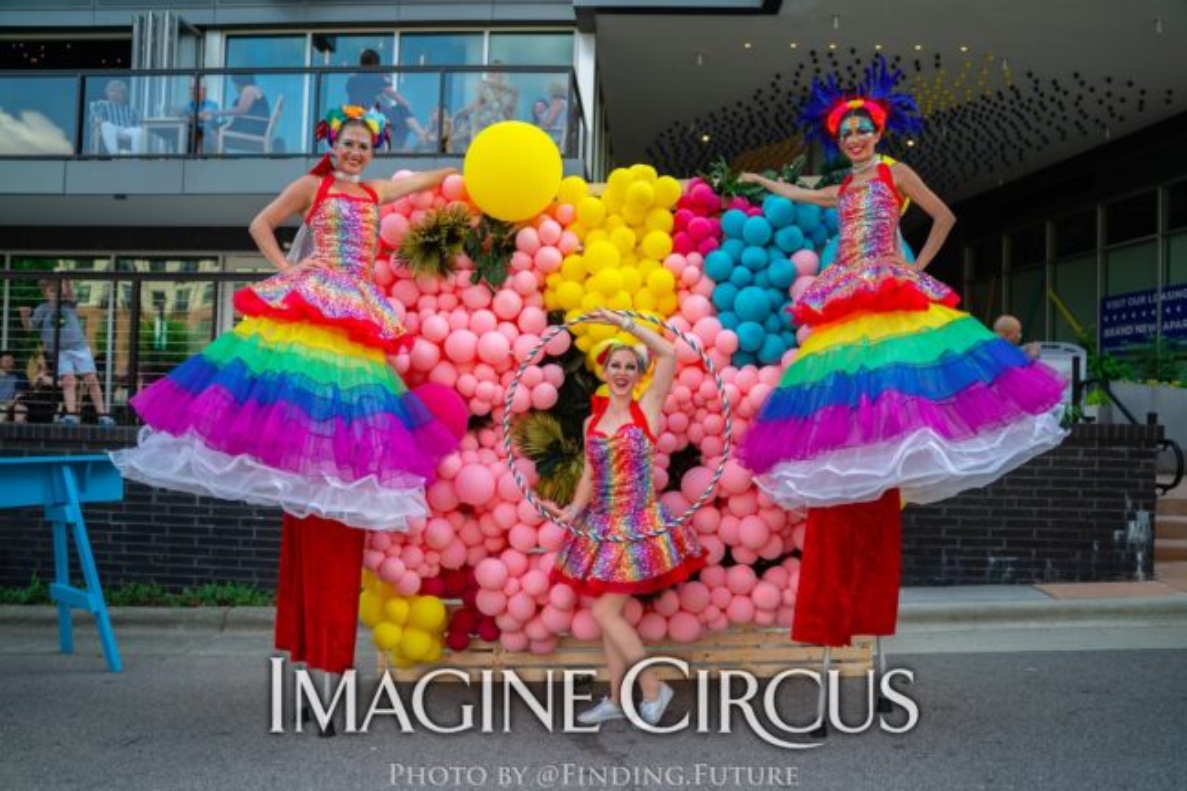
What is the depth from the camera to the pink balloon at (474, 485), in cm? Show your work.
Edges: (475, 463), (475, 507)
Physical span across the view ≈ 20.3 cm
Span in pixels = 507 − 463 = 44 px
Focal length ≈ 1070 px
Distance = focal length × physical span / span in pixels = 1070 × 20.3 / 44 = 493.7 cm
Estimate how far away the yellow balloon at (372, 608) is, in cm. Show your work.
Edges: (371, 590), (367, 628)
Physical span across the view ≈ 17.9 cm
Span in pixels = √((371 − 367)² + (628 − 590)²) = 38 px
Distance = focal length × physical span / span in pixels = 1070 × 17.9 / 38 = 504.0 cm
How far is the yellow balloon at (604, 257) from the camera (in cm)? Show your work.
Edges: (583, 257), (620, 257)
Physical span across the view ≈ 17.5 cm
Span in pixels = 620 − 583 = 37 px
Distance = focal length × physical span / span in pixels = 1070 × 17.5 / 37 = 506.1 cm
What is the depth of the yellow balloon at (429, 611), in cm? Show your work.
Edges: (408, 614), (446, 614)
Physical span across the view ≈ 17.9 cm
Span in pixels = 446 − 408 = 38 px
Distance = focal length × physical span / span in pixels = 1070 × 17.9 / 38 = 504.0 cm
